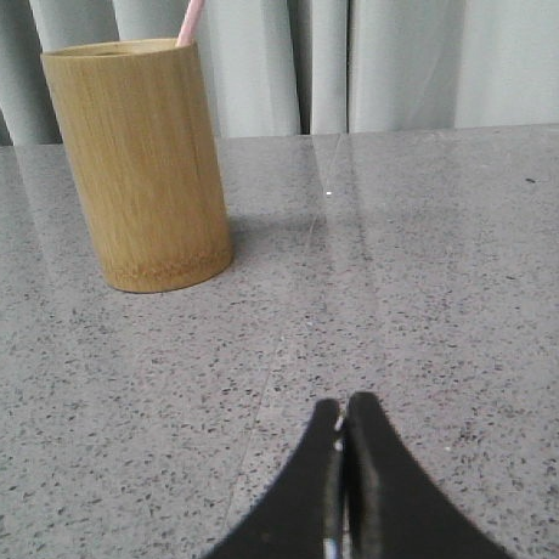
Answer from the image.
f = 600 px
If the image gets a direction arrow showing which way the gripper must move to reach the bamboo cup, does it point left or right? Answer: Left
If I poke the bamboo cup on its right side, will it slide toward the centre of the photo? Answer: No
